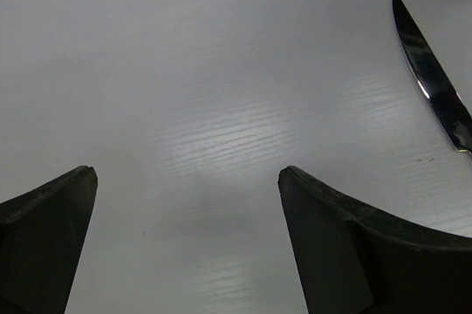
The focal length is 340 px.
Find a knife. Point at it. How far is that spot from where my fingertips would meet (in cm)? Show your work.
Where the fingertips would meet: at (185, 171), depth ≈ 14.9 cm
Knife: at (451, 112), depth ≈ 21.2 cm
Forward = object depth − fingertip depth = 21.2 − 14.9 = 6.3 cm
Right of the fingertips ≈ 16.5 cm
Down from the fingertips ≈ -3.0 cm
Distance = √(forward² + right² + down²) = √(6.3² + 16.5² + (-3.0)²) = 17.9 cm
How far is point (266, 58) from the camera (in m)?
0.242
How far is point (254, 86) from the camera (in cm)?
24.2
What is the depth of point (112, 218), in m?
0.258
